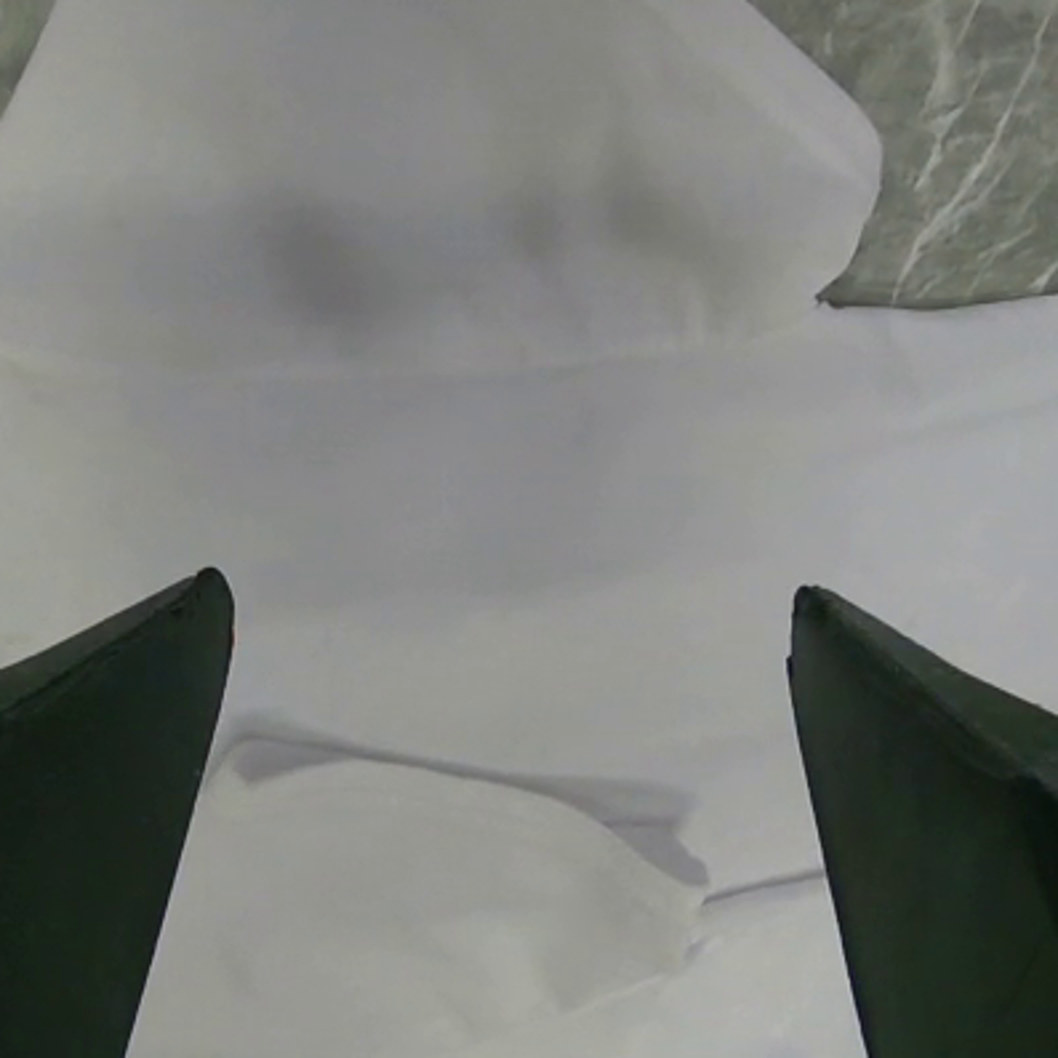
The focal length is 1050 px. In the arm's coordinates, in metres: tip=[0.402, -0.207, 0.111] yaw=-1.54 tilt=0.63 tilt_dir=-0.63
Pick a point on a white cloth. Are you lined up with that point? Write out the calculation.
White cloth: pixel (411, 214)
Spot straight below the gripper: (347, 407)
Gap right in the image ≈ 0.015 m
Gap up in the image ≈ 0.042 m
Image right, in the arm's axes = (cos(yaw), sin(yaw)) = (cos(-1.54), sin(-1.54)) = (0.031, -1.000)
Image up, in the arm's axes = (-sin(yaw), cos(yaw)) = (1.000, 0.031)
Move = gap right × image right + gap up × image up = 0.015 × (0.031, -1.000) + 0.042 × (1.000, 0.031) = (0.042, -0.014) m
Target = tip + move = (0.402, -0.207) + (0.042, -0.014) = (0.444, -0.221) m
Distance to move = √(0.042² + (-0.014)²) = 0.044 m
Lined up (within 0.02 m)? 0.044 ≥ 0.02, so no
